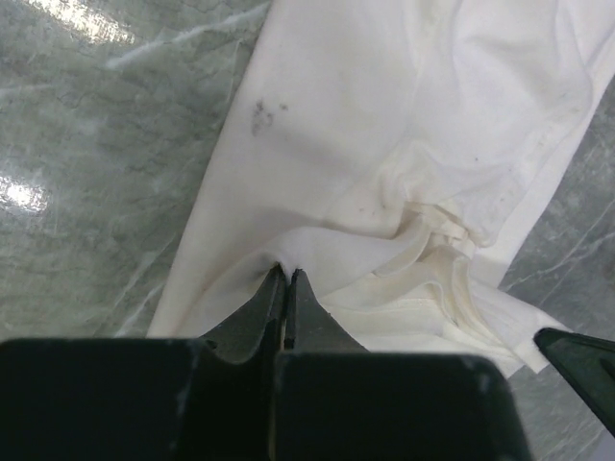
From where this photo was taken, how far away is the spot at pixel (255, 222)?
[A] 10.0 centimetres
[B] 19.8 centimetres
[B]
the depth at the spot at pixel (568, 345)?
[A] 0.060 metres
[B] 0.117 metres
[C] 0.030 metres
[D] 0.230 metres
[D]
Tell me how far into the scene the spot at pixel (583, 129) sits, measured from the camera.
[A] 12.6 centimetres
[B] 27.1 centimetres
[B]
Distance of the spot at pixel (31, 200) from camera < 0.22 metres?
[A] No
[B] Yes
[B]
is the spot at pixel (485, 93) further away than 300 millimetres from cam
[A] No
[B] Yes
[A]
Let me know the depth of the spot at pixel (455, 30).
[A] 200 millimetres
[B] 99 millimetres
[A]
